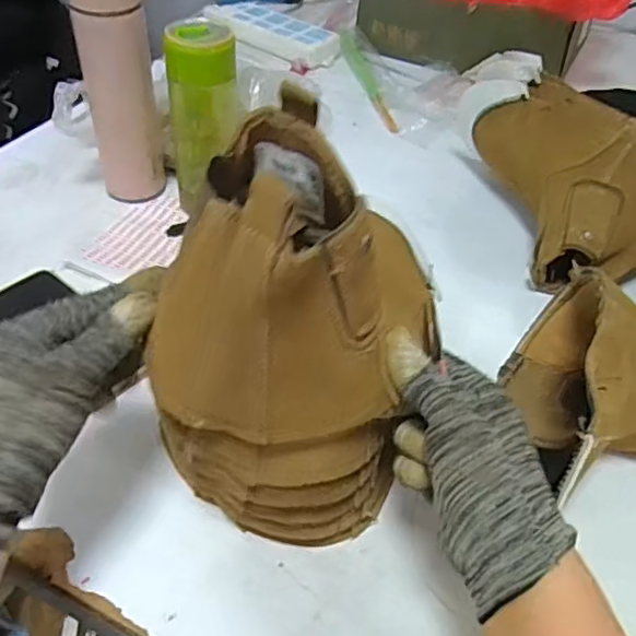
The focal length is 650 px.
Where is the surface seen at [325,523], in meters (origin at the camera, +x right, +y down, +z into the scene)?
(0.004, 0.130, 0.409)

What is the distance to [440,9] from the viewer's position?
95.2 cm

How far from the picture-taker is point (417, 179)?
82.1 cm

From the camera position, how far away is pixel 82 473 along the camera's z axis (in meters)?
0.47

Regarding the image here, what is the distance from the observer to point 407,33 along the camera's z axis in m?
1.00

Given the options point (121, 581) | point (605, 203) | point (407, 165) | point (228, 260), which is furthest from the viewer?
point (407, 165)

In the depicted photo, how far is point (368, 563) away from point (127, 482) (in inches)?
7.05

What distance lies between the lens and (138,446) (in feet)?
1.57

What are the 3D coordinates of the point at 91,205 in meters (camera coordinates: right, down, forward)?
(-0.255, -0.126, 0.729)

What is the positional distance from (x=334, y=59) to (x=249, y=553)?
82.2cm

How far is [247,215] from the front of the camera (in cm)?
27.2

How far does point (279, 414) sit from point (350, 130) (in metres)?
0.62

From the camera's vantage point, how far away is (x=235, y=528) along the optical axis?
0.44 meters

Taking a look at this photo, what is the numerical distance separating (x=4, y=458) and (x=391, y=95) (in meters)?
0.76

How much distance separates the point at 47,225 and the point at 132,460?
0.34 m

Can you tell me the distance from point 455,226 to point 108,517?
51.4 cm

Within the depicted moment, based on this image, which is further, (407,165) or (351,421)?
(407,165)

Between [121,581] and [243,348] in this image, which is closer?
[243,348]

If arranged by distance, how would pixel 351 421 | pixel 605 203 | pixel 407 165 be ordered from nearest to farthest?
pixel 351 421, pixel 605 203, pixel 407 165

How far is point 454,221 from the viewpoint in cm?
78.2

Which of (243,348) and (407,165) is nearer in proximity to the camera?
(243,348)

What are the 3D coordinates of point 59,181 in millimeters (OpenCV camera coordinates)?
(-295, -155, 741)

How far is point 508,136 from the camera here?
70.5 cm
